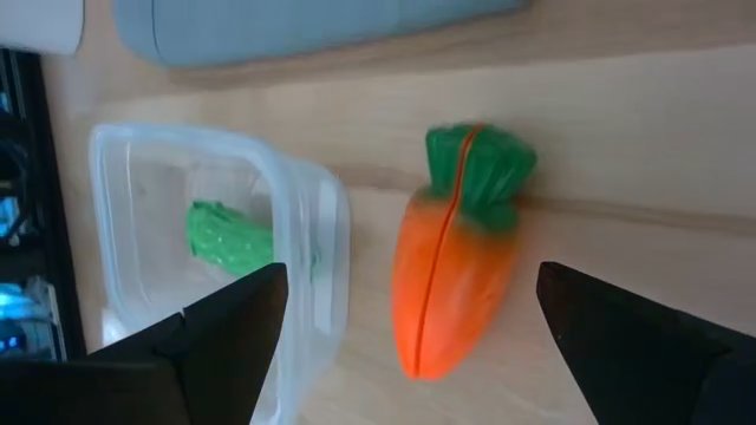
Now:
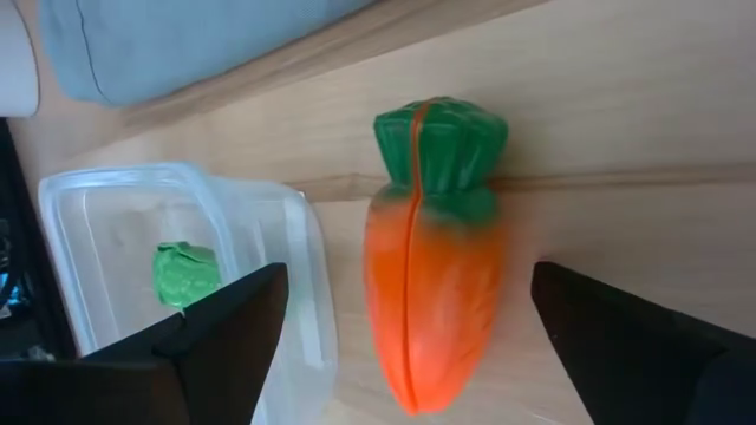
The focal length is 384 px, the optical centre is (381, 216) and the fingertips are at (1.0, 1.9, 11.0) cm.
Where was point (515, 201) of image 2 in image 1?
[532, 217]
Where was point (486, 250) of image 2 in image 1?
[501, 255]
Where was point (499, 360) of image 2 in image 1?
[494, 346]
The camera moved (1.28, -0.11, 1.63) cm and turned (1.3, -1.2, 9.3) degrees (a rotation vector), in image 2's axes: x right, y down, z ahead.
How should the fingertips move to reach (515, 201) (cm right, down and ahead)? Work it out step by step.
Match in image 1: (532, 217)
Lens distortion: small
Corrected for the turn = (532, 217) rotated by (-1.3, 1.2, -9.3) degrees = (540, 200)
Shift in x = 540 - 515 = 25 px
Pixels from centre = 540 - 381 = 159 px
Depth = (focal length * move right - pixels from centre * move ahead) / shift = (384 * 1.28 - 159 * 1.63) / 25 = (491.52 - 259.17) / 25 = 232.35 / 25 = 9.3 cm
Right of the camera = (x - centre x) * depth / focal length = (515 - 381) * 9.3 / 384 = 3.2 cm
Down from the camera = (y - centre y) * depth / focal length = (201 - 216) * 9.3 / 384 = -0.4 cm
From the fingertips = (right, down, depth) - fingertips = (3.2, -0.4, 9.3) - (1.0, 1.9, 11.0) = (2.2, -2.3, -1.7) cm
Is that point where the fingertips would close? no
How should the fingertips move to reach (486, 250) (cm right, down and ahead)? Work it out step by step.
Match in image 1: (501, 255)
Lens distortion: small
Corrected for the turn = (501, 255) rotated by (-1.3, 1.2, -9.3) degrees = (516, 243)
Shift in x = 516 - 486 = 30 px
Pixels from centre = 516 - 381 = 135 px
Depth = (focal length * move right - pixels from centre * move ahead) / shift = (384 * 1.28 - 135 * 1.63) / 30 = (491.52 - 220.05) / 30 = 271.47 / 30 = 9.0 cm
Right of the camera = (x - centre x) * depth / focal length = (486 - 381) * 9.0 / 384 = 2.5 cm
Down from the camera = (y - centre y) * depth / focal length = (250 - 216) * 9.0 / 384 = 0.8 cm
From the fingertips = (right, down, depth) - fingertips = (2.5, 0.8, 9.0) - (1.0, 1.9, 11.0) = (1.5, -1.1, -2.0) cm
Is that point where the fingertips would close? maybe
